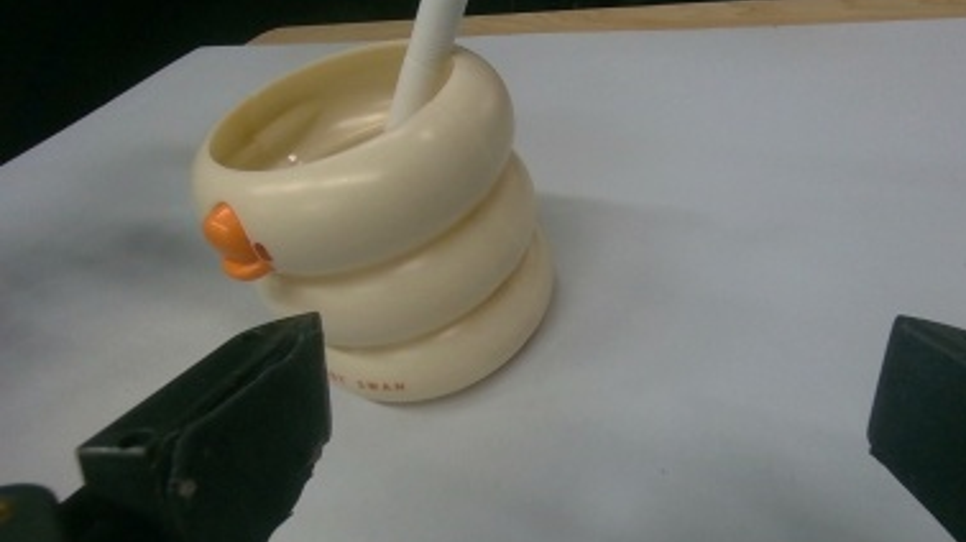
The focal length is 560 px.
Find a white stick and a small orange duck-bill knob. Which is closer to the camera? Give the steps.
White stick: at (412, 90), depth ≈ 17.0 cm
Small orange duck-bill knob: at (246, 259), depth ≈ 14.8 cm
Depths: 14.8 < 17.0
Closer: small orange duck-bill knob
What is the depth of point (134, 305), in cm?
29.5
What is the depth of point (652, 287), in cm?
22.4
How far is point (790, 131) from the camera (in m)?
0.276
